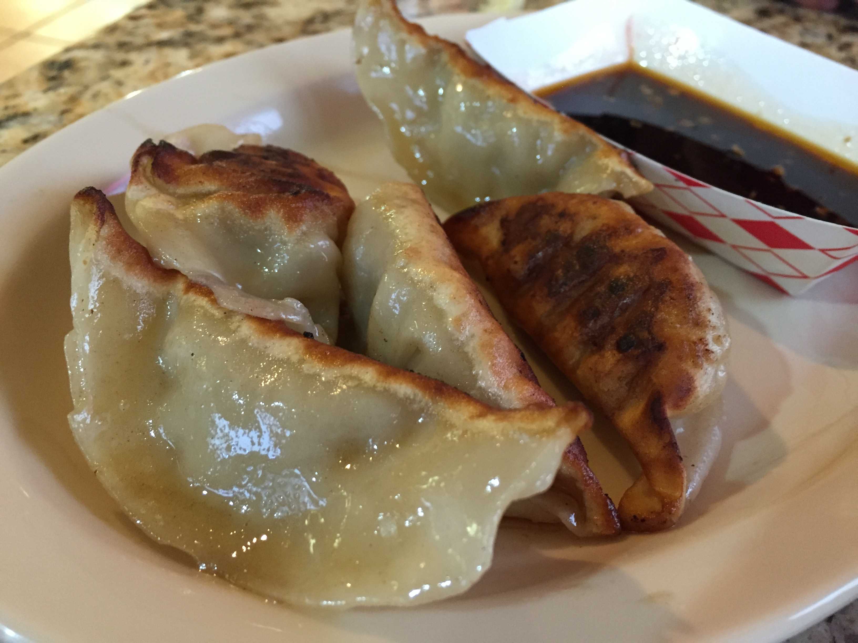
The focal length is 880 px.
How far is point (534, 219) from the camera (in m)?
0.18
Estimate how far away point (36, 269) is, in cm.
17.3
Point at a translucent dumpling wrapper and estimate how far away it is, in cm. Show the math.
Position in the image: (285, 441)
Endpoints: (66, 338), (491, 539)
Size in pixels = √((491 - 66)² + (539 - 338)²) = 470 px
Real size ≈ 7.2 cm
Depth = focal length × real size / size in pixels = 880 × 7.2 / 470 = 13.5 cm
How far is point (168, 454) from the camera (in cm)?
14.2
